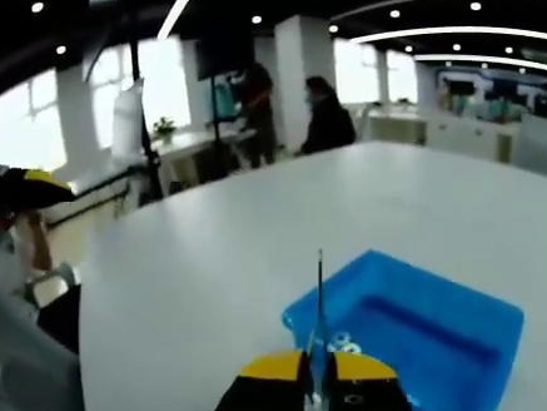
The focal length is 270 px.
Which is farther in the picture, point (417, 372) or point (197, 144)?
point (197, 144)

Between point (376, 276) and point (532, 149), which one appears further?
point (532, 149)

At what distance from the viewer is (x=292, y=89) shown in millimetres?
4035

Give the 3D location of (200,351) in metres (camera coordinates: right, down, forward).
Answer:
(-0.077, 0.141, 0.229)

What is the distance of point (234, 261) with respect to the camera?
0.376m

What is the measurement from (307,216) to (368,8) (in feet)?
14.404

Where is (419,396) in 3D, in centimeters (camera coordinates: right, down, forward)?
(10.7, 14.8, 14.2)

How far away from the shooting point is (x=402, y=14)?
11.007 ft

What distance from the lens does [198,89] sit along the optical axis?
4258 millimetres

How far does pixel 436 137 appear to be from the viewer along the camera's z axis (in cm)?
226.7

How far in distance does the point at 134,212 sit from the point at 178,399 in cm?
58.6

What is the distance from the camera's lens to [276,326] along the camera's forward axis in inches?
9.86

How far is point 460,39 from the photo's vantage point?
11.911 ft

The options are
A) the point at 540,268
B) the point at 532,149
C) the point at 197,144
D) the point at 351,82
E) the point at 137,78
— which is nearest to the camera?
the point at 540,268

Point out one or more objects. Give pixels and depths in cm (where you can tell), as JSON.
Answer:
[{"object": "container", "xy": [424, 338], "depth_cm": 19.1}, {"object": "tweezers", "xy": [319, 297]}]

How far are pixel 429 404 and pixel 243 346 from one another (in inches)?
6.92

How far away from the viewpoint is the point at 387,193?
533 millimetres

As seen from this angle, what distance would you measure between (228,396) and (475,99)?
5492 mm
